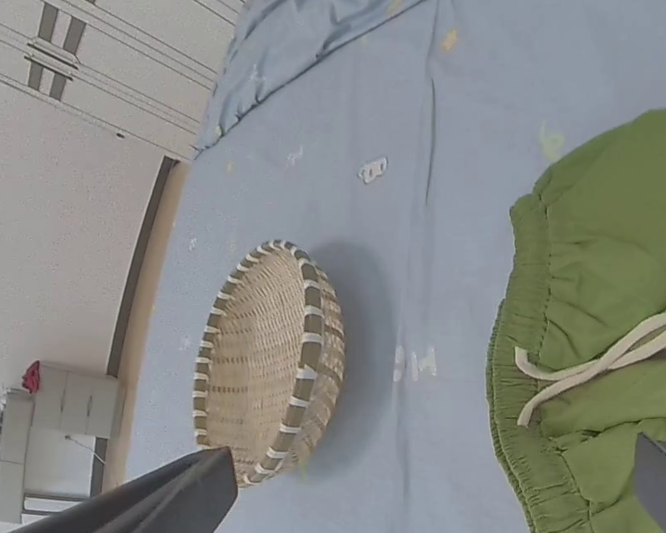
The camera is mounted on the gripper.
Prompt: How far back from the lens is the spot at pixel (102, 256) in inches?
Response: Roughly 115.8in from the viewpoint.

Prompt: Out of the spot at pixel (603, 313) and the spot at pixel (643, 423), which is closer in?
Response: The spot at pixel (643, 423), it seems.

Prompt: How far is the spot at pixel (32, 366) from me, looking through this camera in inches?
Response: Its depth is about 98.1in.

Prompt: The spot at pixel (246, 399) is how far from the camera in inches?
Response: The depth is 22.7in.

Prompt: In the actual world, the spot at pixel (167, 501) is how far from the spot at pixel (603, 313) in inches?
Response: That's roughly 10.0in.

